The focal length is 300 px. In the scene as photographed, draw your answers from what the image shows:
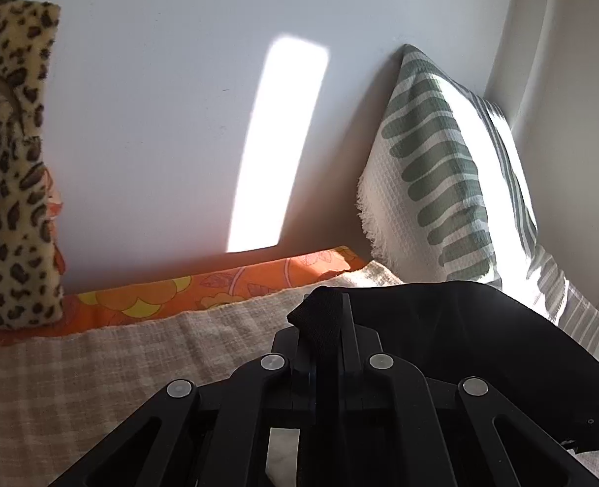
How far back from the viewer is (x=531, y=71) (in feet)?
2.142

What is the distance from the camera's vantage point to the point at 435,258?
1.701ft

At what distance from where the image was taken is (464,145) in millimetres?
488

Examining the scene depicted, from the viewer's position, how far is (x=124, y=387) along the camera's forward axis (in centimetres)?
22.4

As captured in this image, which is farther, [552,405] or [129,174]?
[129,174]

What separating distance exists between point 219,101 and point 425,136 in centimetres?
36.2

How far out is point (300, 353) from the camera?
3.46 inches

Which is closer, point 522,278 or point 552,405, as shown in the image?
point 552,405

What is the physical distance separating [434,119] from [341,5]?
0.860 feet

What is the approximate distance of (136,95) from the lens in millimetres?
303

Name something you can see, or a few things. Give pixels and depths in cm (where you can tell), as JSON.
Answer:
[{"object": "beige checked blanket", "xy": [37, 389]}, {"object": "wall", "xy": [183, 44], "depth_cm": 29.8}, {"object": "orange flowered sheet", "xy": [214, 285], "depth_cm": 39.4}]

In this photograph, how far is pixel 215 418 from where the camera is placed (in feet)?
0.221

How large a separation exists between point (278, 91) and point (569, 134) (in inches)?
46.23

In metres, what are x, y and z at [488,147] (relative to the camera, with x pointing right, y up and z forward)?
(0.452, 0.228, 0.602)

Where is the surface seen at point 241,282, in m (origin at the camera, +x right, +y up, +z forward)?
(-0.080, -0.054, 0.415)

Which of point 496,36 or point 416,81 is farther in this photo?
point 496,36

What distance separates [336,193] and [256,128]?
0.247 m

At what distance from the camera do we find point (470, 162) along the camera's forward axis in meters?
0.483
